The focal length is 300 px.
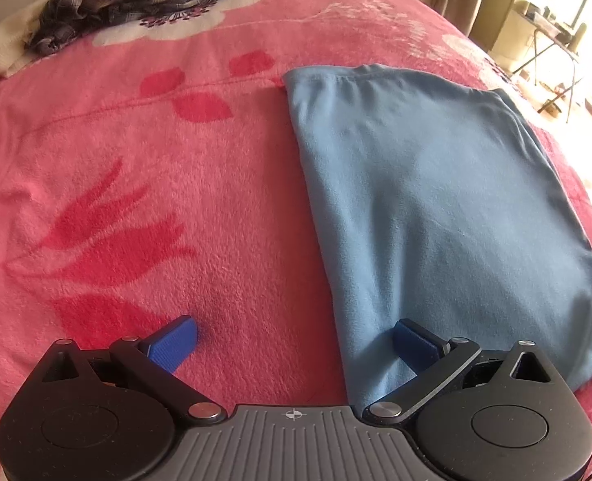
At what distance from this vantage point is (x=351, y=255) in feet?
0.473

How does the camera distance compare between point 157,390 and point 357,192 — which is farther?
point 357,192

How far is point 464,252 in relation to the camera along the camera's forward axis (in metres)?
0.147

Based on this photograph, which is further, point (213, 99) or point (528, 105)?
point (528, 105)

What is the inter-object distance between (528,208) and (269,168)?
180 mm

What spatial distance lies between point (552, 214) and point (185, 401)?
249mm

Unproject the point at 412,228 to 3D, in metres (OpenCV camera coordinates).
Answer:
(0.061, -0.007, 0.152)

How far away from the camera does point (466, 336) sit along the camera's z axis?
0.424ft

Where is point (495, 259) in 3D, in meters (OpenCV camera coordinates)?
(0.113, 0.010, 0.145)

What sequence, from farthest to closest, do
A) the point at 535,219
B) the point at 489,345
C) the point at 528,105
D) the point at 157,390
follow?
the point at 528,105 → the point at 535,219 → the point at 489,345 → the point at 157,390

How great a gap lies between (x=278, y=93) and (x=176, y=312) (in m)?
0.174

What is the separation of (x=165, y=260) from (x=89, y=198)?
0.242 feet

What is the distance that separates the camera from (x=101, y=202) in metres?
0.158

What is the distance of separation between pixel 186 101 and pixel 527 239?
0.851 ft

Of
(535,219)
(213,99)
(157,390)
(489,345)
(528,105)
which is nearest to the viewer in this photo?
(157,390)

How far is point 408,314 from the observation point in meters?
0.135

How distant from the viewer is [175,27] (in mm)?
264

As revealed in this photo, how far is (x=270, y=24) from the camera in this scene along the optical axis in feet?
0.918

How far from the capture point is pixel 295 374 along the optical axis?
12.8 cm

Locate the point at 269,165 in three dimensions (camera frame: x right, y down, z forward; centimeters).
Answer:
(-1.6, -4.5, 18.0)

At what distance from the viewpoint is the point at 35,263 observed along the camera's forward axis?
13.4cm

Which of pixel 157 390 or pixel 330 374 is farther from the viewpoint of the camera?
pixel 330 374

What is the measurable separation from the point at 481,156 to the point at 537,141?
90 millimetres
